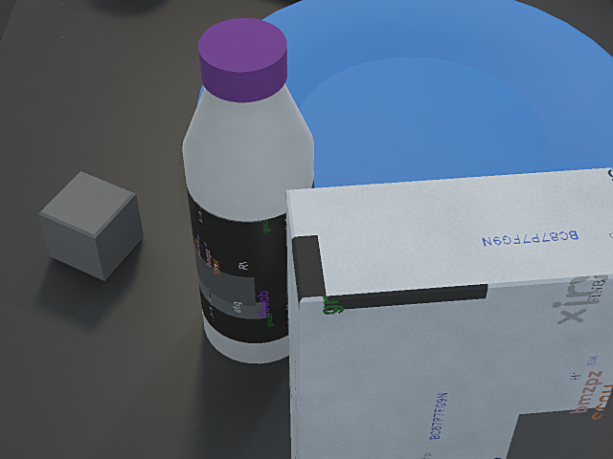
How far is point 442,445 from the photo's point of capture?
0.295 metres

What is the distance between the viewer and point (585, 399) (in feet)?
0.931

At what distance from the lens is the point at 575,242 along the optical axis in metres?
0.250

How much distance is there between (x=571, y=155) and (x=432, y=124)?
7.4 centimetres

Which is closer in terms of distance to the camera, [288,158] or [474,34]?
[288,158]

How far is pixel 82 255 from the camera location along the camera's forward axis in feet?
1.486

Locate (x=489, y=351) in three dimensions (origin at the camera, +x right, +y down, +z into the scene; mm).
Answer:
(49, 32, 261)

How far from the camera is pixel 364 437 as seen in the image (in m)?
0.287

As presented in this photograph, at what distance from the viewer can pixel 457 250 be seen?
248 mm

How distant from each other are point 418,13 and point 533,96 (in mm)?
88

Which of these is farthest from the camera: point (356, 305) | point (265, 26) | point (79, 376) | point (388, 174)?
point (388, 174)

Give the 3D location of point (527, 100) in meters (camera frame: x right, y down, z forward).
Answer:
(0.121, -0.071, 0.542)

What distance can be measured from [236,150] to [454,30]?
27.0 centimetres

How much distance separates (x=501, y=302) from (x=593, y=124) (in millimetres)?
298

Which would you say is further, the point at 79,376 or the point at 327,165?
the point at 327,165

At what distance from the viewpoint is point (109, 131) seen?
1.742 feet

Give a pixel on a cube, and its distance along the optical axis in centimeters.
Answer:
(92, 225), 44.1 centimeters

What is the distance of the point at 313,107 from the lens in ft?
1.766
